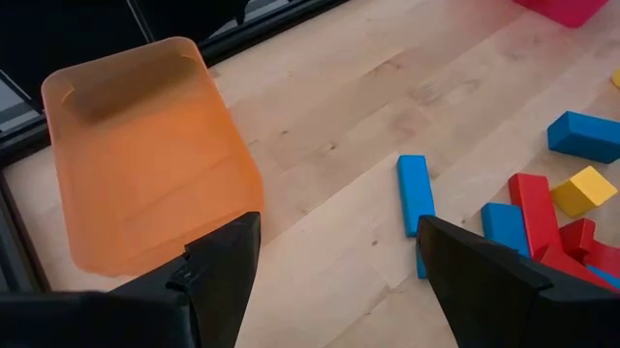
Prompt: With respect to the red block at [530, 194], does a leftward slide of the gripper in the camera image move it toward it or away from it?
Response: away from it

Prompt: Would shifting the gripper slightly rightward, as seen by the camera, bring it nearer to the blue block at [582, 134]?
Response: yes

